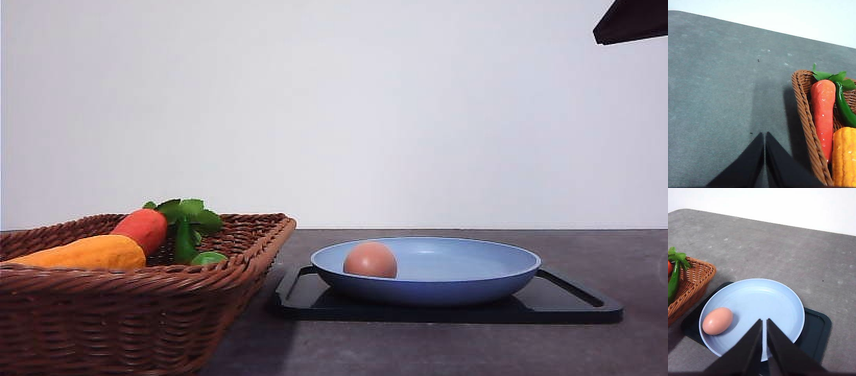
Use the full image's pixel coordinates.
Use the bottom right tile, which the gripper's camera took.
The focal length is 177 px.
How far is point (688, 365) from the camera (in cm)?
29.7
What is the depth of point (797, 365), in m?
0.069
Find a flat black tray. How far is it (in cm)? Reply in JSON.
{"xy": [817, 325], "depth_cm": 34.5}
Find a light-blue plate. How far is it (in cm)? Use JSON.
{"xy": [768, 302], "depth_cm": 38.6}
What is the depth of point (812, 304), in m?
0.391
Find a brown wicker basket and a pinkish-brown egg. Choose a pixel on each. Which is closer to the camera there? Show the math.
Brown wicker basket: at (694, 286), depth ≈ 35.6 cm
Pinkish-brown egg: at (717, 320), depth ≈ 31.1 cm
Compare the depths: 31.1 < 35.6
Closer to the camera: pinkish-brown egg
